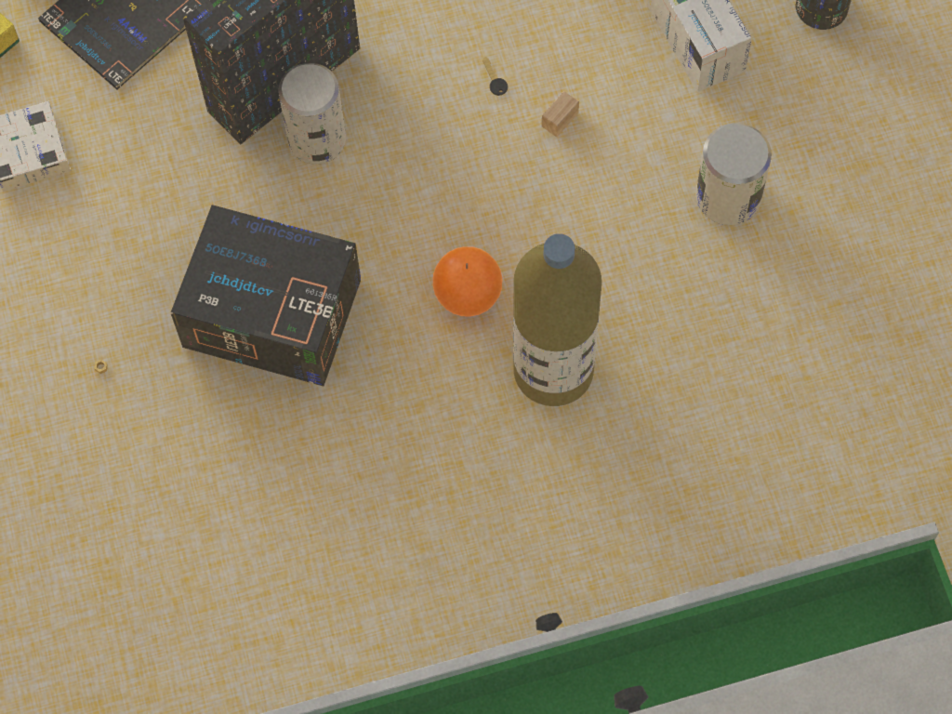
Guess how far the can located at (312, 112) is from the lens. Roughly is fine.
About 2.4 m
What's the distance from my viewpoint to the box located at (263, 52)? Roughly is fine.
About 2.4 m
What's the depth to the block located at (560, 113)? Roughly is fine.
About 2.5 m
